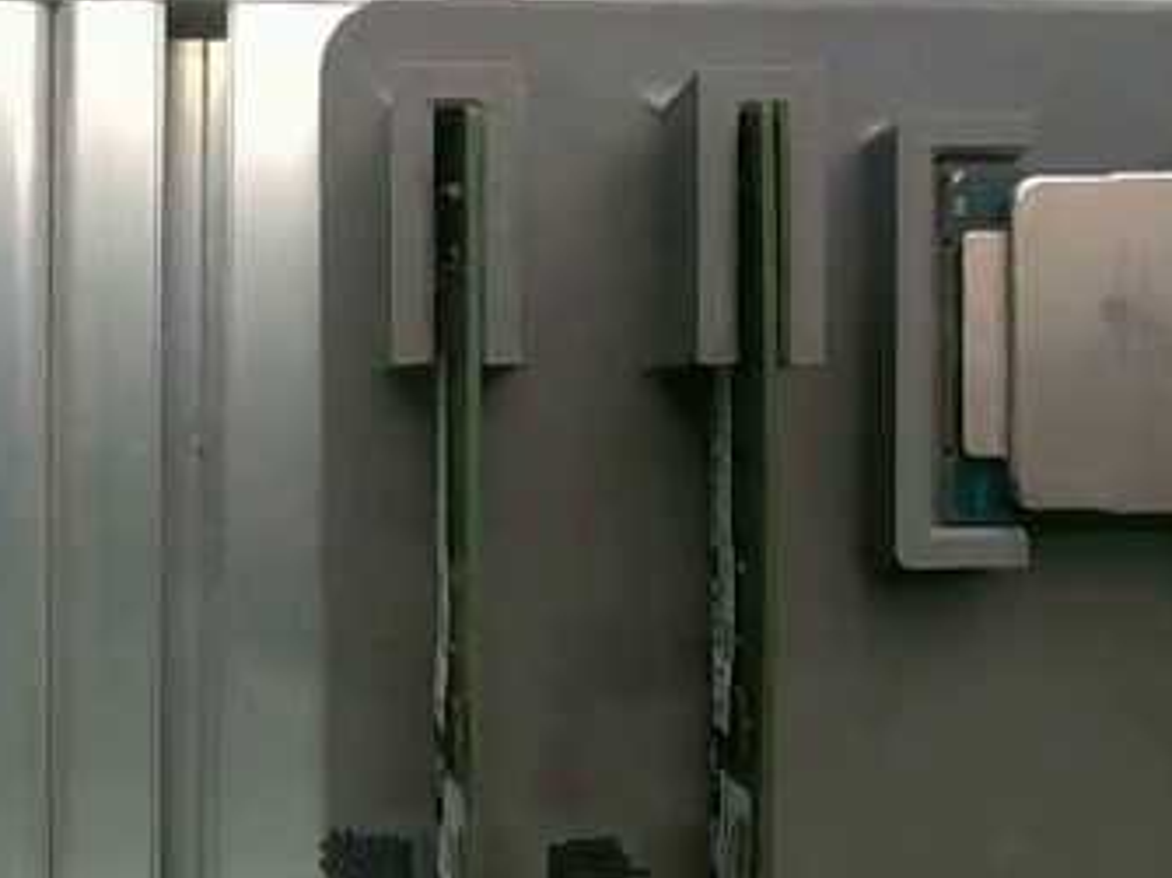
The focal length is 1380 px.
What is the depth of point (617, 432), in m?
0.184
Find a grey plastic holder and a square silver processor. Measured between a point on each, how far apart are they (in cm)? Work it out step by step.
Grey plastic holder: at (421, 85), depth: about 16.4 cm
Square silver processor: at (1152, 278), depth: about 17.3 cm
Gap in the image plane: about 9.5 cm
Depth gap = 17.3 - 16.4 = 0.9 cm
Distance = sqrt(gap in the image plane^2 + depth gap^2) = sqrt(9.5^2 + 0.9^2) = 9.5 cm
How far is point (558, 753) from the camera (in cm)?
18.4
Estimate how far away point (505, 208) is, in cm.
16.3
